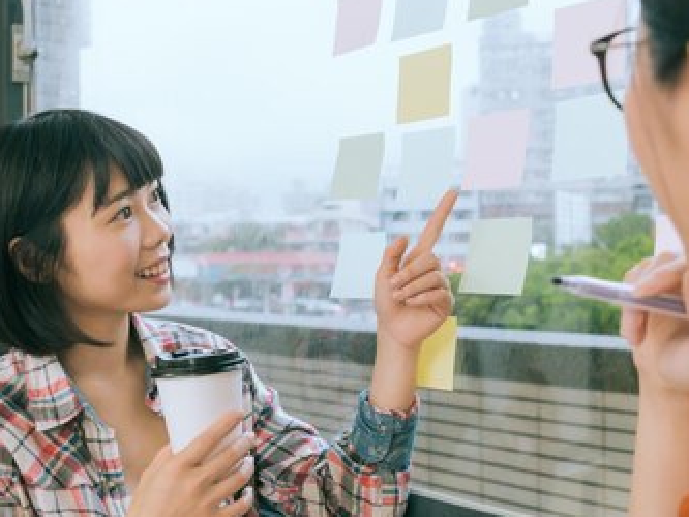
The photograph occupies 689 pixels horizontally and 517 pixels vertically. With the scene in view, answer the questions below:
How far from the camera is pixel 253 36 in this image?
152 cm

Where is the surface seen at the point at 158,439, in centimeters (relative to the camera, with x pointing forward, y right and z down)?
(131, -28, 27)

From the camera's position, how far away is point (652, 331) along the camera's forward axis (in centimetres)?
76

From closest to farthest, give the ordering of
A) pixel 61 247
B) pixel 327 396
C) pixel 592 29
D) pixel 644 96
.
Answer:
1. pixel 644 96
2. pixel 592 29
3. pixel 61 247
4. pixel 327 396

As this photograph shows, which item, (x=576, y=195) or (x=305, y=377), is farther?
(x=305, y=377)

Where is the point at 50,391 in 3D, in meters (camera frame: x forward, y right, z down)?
(1.19, -0.40, 0.18)

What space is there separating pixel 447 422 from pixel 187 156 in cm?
76

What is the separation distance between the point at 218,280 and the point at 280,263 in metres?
0.21

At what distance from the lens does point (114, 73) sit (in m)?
1.90

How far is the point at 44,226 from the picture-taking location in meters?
1.21

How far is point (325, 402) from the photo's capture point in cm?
144

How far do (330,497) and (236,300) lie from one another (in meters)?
0.47

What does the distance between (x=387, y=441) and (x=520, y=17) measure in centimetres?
56

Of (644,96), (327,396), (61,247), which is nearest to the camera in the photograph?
(644,96)

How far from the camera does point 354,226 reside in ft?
4.22

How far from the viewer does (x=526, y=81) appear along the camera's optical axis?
1.07 metres

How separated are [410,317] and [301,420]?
344 mm

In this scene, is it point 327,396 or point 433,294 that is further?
point 327,396

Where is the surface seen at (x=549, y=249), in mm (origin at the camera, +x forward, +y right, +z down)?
(1056, 241, -11)

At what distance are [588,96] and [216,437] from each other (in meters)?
0.56

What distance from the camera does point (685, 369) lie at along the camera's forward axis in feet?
2.39

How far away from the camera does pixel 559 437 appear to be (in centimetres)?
108
